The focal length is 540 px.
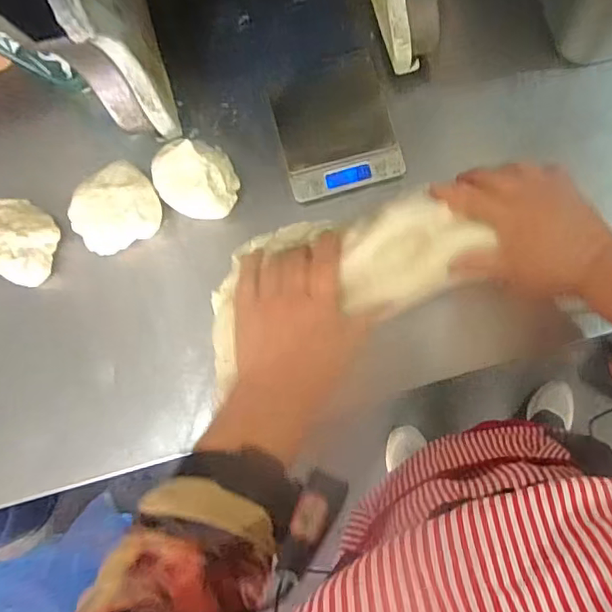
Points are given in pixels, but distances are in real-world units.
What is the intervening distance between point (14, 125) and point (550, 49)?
526mm

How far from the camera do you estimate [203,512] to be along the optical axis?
0.345m

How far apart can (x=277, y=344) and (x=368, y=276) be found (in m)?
0.086

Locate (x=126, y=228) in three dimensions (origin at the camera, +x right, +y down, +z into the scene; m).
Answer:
(-0.151, -0.069, 0.504)

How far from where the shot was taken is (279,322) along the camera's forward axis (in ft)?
1.340

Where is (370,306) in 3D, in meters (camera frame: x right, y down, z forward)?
(0.054, 0.000, 0.421)

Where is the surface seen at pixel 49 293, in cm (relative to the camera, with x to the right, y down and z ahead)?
(-22.6, -1.2, 53.7)

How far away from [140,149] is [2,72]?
0.135m

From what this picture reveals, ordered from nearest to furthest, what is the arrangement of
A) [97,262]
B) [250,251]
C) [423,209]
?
[423,209], [250,251], [97,262]

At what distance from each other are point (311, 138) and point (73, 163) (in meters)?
0.246

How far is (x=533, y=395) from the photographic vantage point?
3.791 feet

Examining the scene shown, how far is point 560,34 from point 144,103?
0.373 metres

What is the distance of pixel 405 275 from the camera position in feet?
1.371

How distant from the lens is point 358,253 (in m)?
0.411

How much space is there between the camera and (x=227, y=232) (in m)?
0.530

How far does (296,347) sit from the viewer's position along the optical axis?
0.401 m

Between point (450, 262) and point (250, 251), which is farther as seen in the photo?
point (250, 251)

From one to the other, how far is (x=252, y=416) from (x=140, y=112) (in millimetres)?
272

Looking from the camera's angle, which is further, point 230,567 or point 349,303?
point 349,303

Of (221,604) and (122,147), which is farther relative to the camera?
(122,147)

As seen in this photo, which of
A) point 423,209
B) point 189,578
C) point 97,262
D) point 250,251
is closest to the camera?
point 189,578

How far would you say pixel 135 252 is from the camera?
53.2 cm

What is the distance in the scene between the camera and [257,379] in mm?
398
